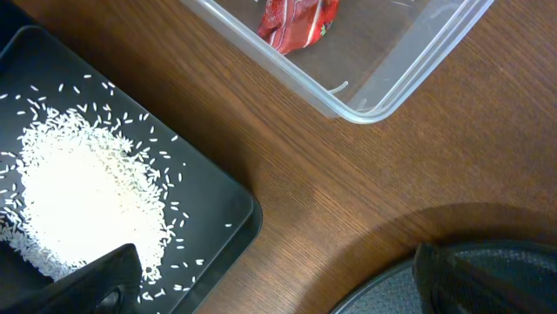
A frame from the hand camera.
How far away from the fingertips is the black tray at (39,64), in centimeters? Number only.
27.0
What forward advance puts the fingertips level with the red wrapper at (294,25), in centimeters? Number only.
16.7
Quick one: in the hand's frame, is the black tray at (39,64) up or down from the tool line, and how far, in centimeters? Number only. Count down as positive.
-3.9
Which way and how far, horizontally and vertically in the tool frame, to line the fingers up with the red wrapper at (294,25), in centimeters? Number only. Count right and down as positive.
[1.2, -6.8]
